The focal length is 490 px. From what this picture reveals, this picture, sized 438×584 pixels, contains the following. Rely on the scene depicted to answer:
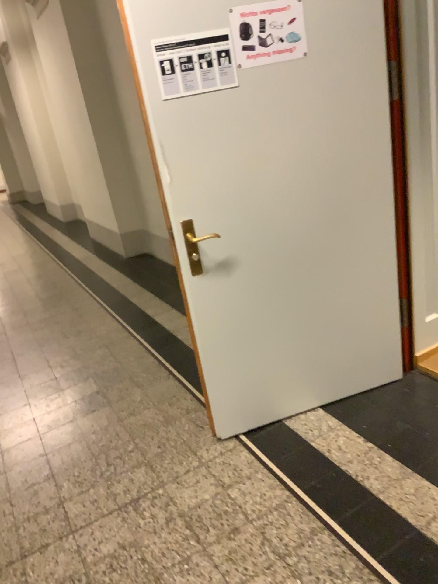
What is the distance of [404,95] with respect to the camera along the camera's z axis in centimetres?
219

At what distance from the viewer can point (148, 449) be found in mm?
2371

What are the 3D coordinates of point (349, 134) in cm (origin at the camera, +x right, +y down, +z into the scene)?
(56, -64, 207)

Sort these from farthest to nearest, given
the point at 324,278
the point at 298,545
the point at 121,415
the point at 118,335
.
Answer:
the point at 118,335, the point at 121,415, the point at 324,278, the point at 298,545

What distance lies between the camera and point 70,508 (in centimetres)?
209

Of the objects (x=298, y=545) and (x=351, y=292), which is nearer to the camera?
(x=298, y=545)

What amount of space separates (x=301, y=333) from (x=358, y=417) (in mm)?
482

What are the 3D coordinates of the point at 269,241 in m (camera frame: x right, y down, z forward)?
(0.22, -0.19, 2.11)

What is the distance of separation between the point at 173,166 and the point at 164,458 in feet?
4.37

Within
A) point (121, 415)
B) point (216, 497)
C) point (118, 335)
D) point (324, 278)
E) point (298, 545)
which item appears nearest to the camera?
point (298, 545)

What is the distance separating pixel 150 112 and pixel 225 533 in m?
1.60

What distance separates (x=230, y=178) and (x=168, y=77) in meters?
0.44

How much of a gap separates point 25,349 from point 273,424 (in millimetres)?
2276

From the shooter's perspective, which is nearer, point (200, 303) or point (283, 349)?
point (200, 303)

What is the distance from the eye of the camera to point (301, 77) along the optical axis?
6.37 feet

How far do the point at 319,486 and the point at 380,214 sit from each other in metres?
1.21

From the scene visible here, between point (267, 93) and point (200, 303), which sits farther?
point (200, 303)

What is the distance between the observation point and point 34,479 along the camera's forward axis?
7.58 feet

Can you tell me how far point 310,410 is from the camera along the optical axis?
7.91 feet

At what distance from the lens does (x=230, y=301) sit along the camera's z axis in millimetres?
2141

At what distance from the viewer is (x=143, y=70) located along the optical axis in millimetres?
1819

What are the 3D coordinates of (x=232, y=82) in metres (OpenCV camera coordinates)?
(0.06, -0.78, 1.87)

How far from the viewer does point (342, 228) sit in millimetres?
2193
